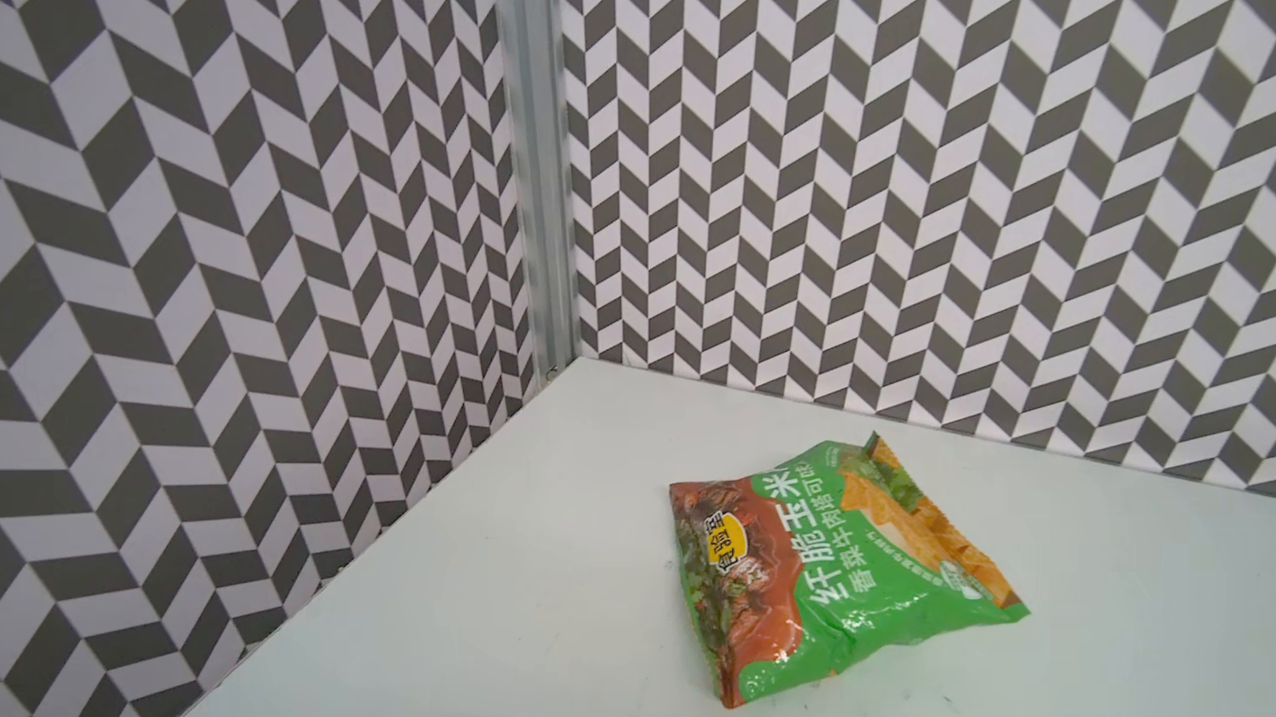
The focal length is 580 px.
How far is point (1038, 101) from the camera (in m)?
0.347
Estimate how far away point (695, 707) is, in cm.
25.6
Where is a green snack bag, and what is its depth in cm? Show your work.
Pixel: (835, 573)
Edges: (686, 602), (949, 520)
Size in pixels = sqrt((949 - 686)^2 + (602 - 520)^2) = 275 px
Actual size ≈ 13.3 cm
Distance from the camera = focal length * actual size / size in pixels = 580 * 13.3 / 275 = 28.1 cm
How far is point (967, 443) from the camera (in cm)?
44.5
